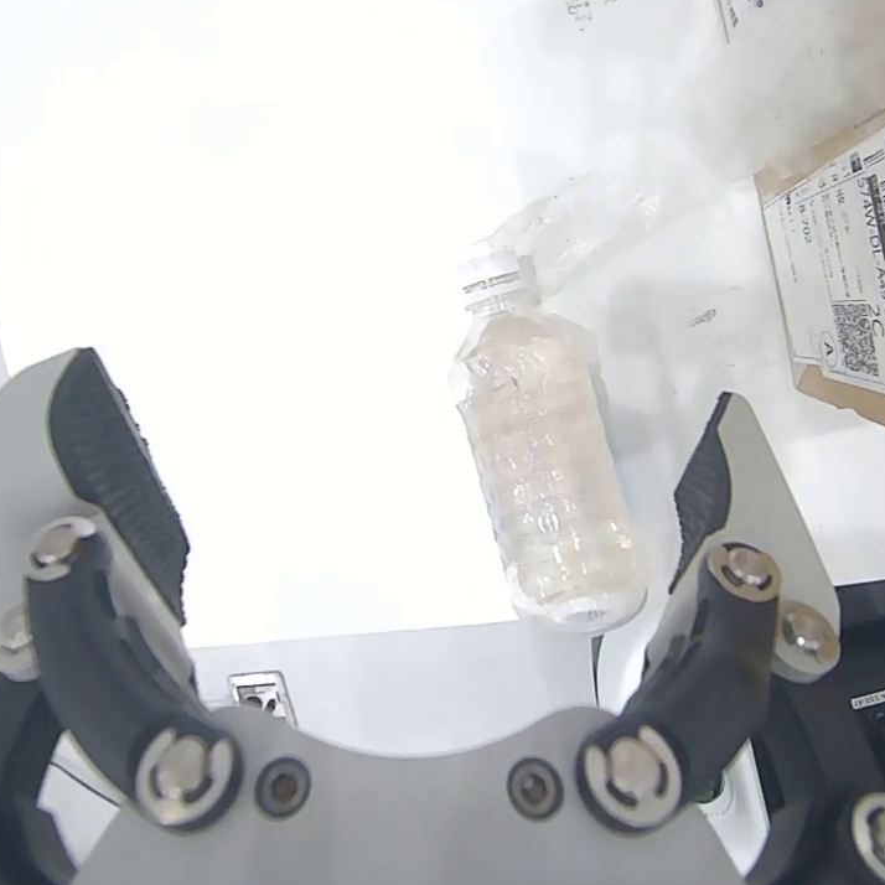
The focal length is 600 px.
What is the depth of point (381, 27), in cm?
31.4
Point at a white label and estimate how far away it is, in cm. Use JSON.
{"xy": [859, 239], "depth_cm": 19.2}
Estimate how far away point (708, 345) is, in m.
0.295
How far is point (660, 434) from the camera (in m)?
0.305
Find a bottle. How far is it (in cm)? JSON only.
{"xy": [522, 366], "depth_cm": 28.4}
